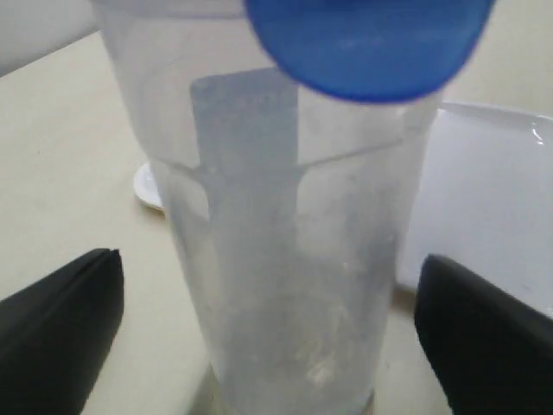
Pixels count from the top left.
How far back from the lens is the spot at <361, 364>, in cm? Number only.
17.7

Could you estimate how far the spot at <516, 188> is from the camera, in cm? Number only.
26.2

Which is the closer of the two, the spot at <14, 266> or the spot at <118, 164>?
spot at <14, 266>

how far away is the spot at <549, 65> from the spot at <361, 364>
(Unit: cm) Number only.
35.5

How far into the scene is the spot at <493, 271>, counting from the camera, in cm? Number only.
21.5

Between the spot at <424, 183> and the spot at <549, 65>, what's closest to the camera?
spot at <424, 183>

